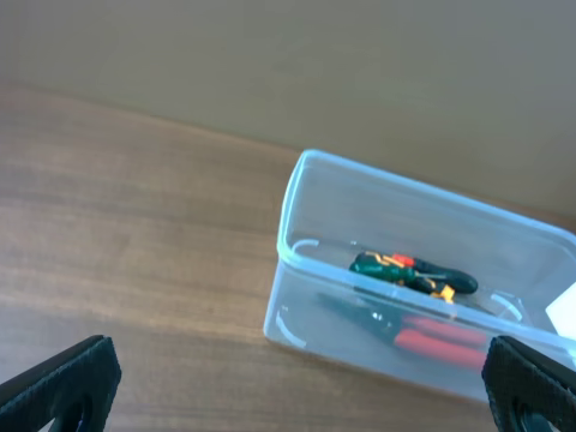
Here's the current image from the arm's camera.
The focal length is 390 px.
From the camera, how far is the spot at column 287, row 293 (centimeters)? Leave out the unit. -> 27.0
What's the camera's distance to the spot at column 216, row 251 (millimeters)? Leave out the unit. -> 382
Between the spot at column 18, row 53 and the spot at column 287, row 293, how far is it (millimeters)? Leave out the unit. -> 540
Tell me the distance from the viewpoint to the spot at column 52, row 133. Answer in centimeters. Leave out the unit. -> 47.9
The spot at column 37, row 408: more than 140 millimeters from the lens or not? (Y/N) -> N.
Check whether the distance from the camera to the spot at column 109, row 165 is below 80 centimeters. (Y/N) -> Y.
